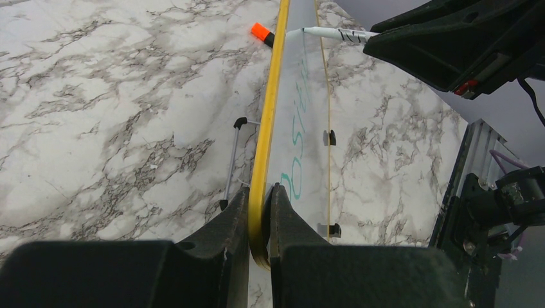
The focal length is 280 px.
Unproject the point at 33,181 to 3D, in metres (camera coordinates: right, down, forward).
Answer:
(-0.262, 0.026, 0.298)

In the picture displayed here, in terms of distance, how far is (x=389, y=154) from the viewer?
0.541 meters

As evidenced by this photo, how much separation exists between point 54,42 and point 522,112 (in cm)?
95.1

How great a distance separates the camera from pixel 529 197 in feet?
1.434

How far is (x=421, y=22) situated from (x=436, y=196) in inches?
16.25

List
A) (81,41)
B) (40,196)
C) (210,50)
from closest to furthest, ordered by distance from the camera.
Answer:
(40,196)
(81,41)
(210,50)

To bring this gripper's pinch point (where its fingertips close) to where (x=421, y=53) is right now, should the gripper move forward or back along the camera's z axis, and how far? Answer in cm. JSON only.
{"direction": "forward", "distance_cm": 7.7}

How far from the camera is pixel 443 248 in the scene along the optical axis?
0.475 metres

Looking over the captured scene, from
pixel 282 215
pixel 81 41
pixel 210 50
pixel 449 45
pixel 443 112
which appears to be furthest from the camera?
pixel 443 112

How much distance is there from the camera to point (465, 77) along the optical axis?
219 millimetres

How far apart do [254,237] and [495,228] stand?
24.67 inches

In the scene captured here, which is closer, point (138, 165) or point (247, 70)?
point (138, 165)

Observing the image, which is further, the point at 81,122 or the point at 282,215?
the point at 81,122

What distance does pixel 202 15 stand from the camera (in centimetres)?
51.3

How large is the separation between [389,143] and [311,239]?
52.2 cm

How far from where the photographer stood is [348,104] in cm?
55.8

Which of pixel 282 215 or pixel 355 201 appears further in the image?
pixel 355 201

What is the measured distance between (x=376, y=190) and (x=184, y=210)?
0.322 metres

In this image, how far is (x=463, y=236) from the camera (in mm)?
504

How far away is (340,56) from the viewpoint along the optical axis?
2.047 ft

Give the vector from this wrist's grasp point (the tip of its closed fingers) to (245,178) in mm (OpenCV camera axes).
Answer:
(-36, 11, 249)

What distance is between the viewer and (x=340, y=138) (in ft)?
1.665

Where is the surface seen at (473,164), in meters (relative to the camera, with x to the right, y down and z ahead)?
(0.453, 0.016, 0.627)

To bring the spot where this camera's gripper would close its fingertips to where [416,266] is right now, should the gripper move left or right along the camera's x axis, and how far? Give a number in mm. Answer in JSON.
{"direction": "right", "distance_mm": 24}

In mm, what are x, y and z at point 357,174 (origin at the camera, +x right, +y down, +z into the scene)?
(142, 30, 483)

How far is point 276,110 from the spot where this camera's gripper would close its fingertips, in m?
0.048

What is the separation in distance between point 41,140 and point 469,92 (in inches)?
17.34
